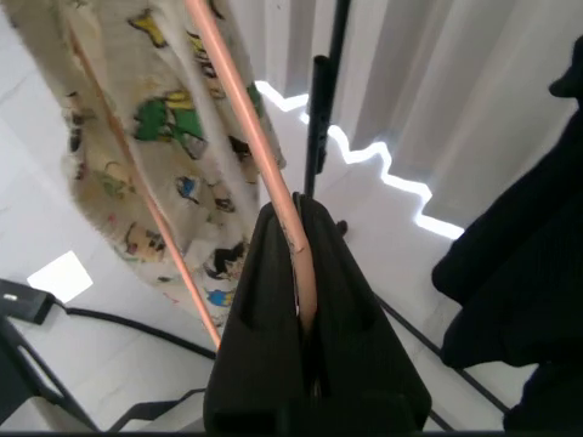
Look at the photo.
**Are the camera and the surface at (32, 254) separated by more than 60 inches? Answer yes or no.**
No

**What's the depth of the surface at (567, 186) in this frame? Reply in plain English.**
The range from the camera to the surface at (567, 186) is 50.3 centimetres.

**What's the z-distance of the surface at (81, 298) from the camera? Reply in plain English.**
The depth of the surface at (81, 298) is 115.7 centimetres.

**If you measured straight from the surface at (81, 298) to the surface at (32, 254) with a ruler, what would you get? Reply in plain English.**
Straight-line distance, the surface at (81, 298) to the surface at (32, 254): 26.1 centimetres.

